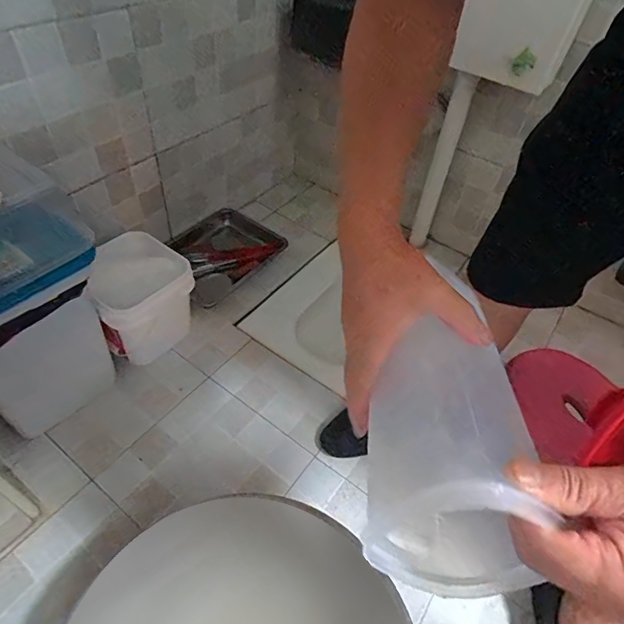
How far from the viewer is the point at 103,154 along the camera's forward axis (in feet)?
3.10

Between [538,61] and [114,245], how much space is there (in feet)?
3.07

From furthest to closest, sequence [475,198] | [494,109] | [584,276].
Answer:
1. [475,198]
2. [494,109]
3. [584,276]

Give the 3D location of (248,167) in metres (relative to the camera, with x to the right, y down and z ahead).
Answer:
(-0.209, -0.474, 1.427)

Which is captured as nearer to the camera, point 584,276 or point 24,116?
point 584,276

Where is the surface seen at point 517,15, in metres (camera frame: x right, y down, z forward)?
(0.386, -0.557, 0.820)

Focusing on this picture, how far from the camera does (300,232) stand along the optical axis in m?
1.36

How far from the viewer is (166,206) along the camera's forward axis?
124.3 centimetres

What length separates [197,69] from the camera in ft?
3.42

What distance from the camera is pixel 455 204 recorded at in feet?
3.84

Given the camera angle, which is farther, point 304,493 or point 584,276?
point 304,493

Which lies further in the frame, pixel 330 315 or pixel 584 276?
pixel 330 315

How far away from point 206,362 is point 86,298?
0.927 ft

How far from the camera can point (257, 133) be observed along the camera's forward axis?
1367 mm

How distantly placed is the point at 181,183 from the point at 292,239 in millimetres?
347

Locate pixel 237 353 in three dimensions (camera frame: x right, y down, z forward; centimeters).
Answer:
(-17.6, 9.8, 103.4)

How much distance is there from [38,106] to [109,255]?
294 millimetres

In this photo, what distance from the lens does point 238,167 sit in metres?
1.39

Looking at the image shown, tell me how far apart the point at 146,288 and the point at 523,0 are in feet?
3.03

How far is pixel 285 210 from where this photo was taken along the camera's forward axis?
1.43m

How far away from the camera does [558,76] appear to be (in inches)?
37.05

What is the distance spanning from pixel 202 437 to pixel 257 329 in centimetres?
30.7

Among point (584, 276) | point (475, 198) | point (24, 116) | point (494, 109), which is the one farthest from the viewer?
point (475, 198)
